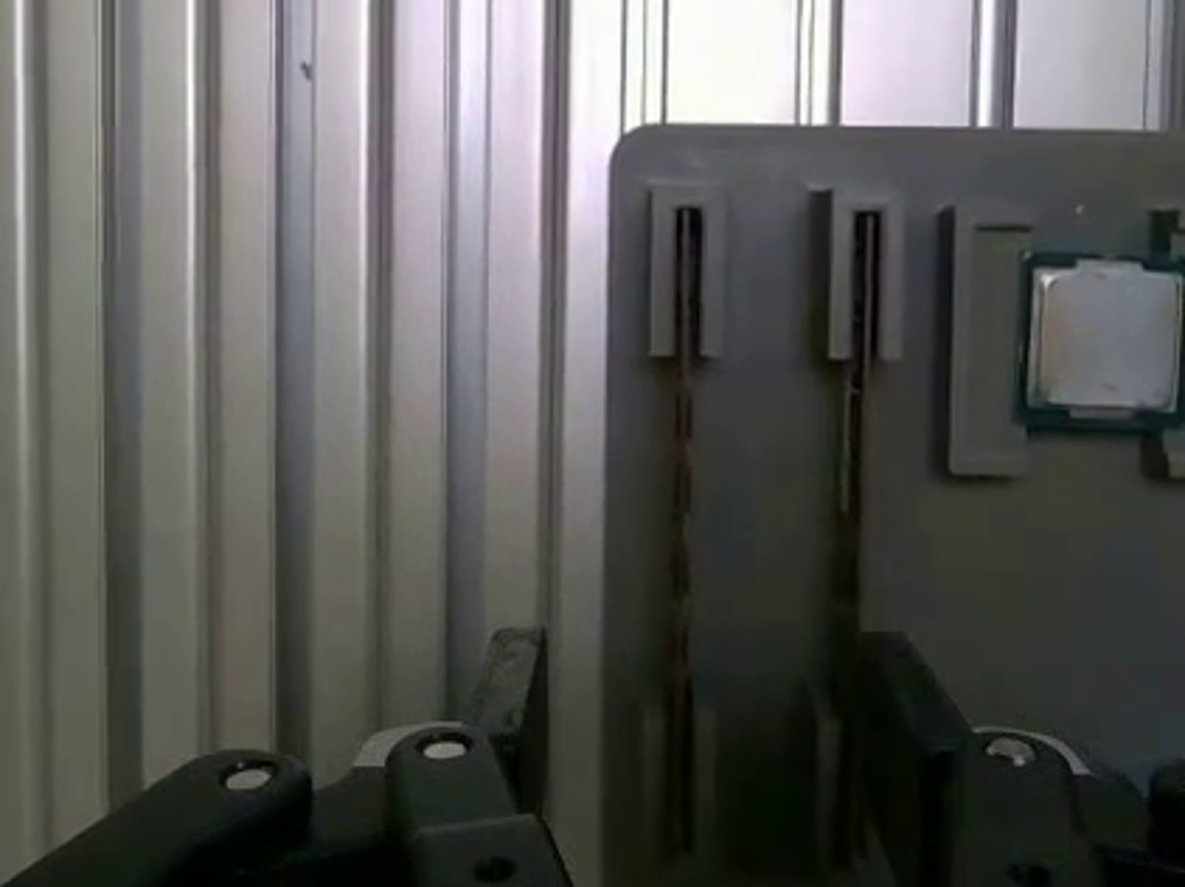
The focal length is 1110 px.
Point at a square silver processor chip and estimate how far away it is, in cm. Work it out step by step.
Position in the image: (1104, 349)
Endpoints: (1103, 417), (1108, 260)
Span in pixels = √((1108 − 1103)² + (417 − 260)²) = 157 px
True span ≈ 3.3 cm
Distance = focal length × true span ÷ span in pixels = 1110 × 3.3 ÷ 157 = 23.3 cm
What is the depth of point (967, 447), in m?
0.236
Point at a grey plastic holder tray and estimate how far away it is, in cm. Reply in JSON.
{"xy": [1110, 593], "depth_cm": 24.7}
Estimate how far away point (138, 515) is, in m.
0.256
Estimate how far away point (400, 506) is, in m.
0.254
